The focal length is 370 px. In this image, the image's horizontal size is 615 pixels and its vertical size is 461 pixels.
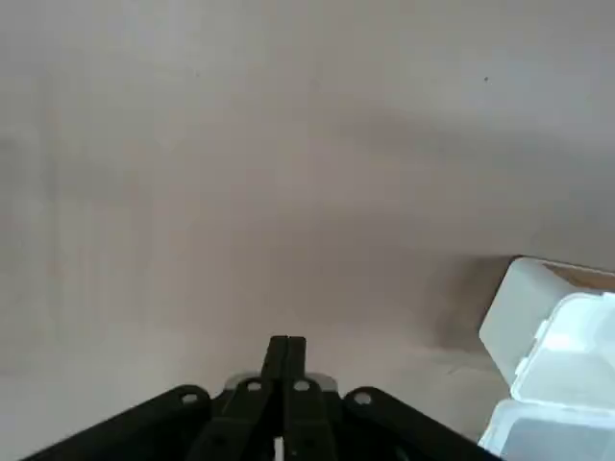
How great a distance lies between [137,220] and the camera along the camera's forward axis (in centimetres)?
43.5

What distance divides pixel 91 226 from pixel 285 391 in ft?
1.360

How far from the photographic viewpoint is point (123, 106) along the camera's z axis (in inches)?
15.15

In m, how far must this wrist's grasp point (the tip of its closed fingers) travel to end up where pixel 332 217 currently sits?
0.298

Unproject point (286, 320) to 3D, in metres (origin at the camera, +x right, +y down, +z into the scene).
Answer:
(-0.030, 0.113, 0.497)

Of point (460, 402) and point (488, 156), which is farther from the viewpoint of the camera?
point (460, 402)

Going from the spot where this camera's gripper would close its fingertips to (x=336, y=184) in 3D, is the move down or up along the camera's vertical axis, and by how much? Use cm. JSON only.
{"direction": "up", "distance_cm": 10.9}

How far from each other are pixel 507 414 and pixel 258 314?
326 mm

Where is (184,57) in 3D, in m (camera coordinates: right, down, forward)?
(-0.124, -0.178, 0.369)

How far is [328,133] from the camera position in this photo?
404 mm

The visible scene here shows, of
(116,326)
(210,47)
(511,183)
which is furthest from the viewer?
(116,326)

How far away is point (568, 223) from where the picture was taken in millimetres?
457

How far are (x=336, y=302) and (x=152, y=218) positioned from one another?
9.85 inches

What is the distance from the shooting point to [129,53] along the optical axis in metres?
0.366

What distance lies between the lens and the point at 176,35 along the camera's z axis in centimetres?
36.1

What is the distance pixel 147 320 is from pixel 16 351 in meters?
0.189

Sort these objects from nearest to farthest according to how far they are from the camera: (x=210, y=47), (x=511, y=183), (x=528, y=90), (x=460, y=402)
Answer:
(x=210, y=47) → (x=528, y=90) → (x=511, y=183) → (x=460, y=402)

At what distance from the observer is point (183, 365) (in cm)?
52.1

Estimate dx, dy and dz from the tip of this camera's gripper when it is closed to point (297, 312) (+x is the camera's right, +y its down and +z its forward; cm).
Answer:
(-0.7, 5.1, 33.7)

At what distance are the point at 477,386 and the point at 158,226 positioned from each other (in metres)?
0.506

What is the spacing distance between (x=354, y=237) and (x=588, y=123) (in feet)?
0.948

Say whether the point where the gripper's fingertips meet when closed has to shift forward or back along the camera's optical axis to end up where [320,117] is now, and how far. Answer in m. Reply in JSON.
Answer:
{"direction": "forward", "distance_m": 0.241}

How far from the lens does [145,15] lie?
0.354 metres

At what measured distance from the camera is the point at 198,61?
14.63 inches

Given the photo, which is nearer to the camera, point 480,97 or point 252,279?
point 480,97

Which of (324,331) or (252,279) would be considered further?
(324,331)

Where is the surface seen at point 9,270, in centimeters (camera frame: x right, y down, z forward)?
(-36.8, 4.2, 45.3)
